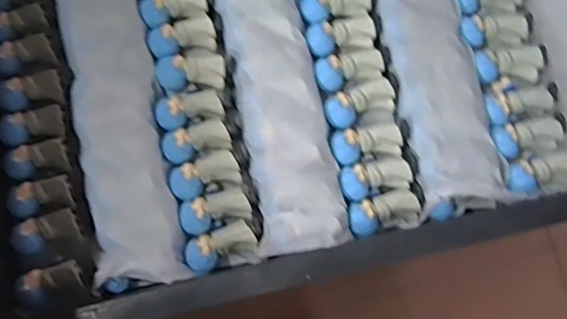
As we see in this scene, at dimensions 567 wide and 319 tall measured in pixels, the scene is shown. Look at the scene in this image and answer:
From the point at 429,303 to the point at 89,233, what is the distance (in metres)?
0.78

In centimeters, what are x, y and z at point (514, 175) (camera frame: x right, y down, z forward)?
(18.0, 1.3, 42.7)

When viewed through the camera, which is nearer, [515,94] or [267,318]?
[515,94]

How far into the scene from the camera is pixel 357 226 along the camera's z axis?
42.4 centimetres

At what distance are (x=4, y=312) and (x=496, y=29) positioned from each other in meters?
0.44

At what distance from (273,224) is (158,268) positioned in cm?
9.1

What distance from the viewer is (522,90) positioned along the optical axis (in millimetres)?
444

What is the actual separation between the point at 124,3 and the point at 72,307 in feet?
0.79

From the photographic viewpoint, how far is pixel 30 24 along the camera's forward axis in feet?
1.48

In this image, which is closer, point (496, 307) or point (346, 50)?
point (346, 50)

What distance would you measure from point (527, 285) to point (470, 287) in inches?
3.88

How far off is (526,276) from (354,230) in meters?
0.69

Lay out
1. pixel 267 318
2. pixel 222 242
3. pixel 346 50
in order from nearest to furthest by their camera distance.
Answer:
pixel 222 242 → pixel 346 50 → pixel 267 318

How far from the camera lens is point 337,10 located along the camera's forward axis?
0.46m

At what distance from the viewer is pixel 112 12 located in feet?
1.46

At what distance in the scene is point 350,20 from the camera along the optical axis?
452 millimetres

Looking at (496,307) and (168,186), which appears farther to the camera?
(496,307)

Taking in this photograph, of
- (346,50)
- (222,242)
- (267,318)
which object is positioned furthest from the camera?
(267,318)

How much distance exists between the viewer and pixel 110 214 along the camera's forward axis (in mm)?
417

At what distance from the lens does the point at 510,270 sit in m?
1.00

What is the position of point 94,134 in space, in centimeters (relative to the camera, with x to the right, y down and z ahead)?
(-14.9, -2.0, 43.2)

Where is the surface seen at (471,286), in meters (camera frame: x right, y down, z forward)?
(0.351, 0.237, 1.026)

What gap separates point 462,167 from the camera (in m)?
0.43
